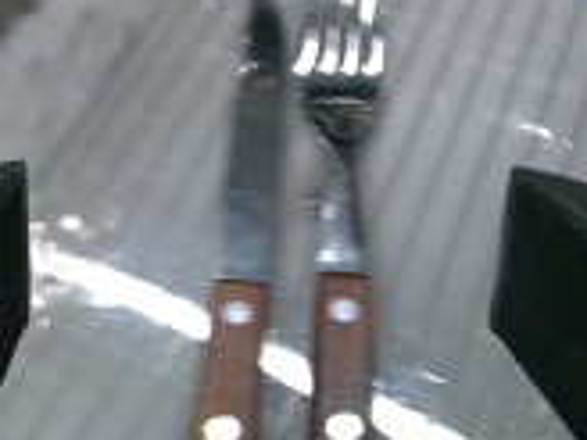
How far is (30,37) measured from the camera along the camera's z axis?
22.3 centimetres

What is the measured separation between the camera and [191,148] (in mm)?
218

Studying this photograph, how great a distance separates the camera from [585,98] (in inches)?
9.19

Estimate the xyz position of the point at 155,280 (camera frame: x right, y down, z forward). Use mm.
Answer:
(-36, 16, 198)

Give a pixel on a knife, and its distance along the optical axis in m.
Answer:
[238, 266], 0.198 m

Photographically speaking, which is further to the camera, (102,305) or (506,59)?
(506,59)

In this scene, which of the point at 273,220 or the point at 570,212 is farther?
the point at 273,220

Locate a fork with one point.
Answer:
[341, 266]

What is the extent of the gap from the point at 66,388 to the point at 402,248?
0.301 ft

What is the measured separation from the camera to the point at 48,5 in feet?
0.735

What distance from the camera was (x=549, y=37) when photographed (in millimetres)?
244

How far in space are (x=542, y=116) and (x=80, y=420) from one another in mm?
151

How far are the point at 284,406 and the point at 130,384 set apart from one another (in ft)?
0.121

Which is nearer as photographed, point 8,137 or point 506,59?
point 8,137

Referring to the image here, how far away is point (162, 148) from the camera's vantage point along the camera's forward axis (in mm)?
218

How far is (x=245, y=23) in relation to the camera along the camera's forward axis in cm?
24.2

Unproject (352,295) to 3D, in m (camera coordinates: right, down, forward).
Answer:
(0.014, 0.018, 0.194)

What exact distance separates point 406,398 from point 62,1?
0.149m

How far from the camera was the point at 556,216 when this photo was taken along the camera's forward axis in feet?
0.308
